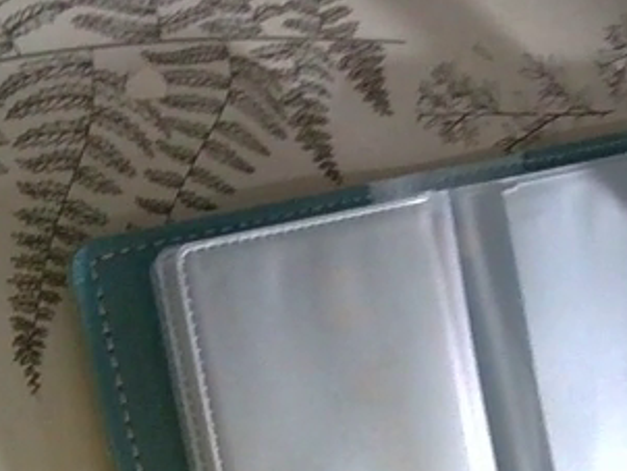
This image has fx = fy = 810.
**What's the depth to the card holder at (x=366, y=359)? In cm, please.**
14.5 centimetres.

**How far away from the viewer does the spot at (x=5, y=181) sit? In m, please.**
0.129 metres.

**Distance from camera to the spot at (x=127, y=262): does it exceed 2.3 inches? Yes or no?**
Yes.

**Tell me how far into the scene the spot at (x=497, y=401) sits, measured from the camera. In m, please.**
0.161 metres.

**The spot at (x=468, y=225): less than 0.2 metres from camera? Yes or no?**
Yes.

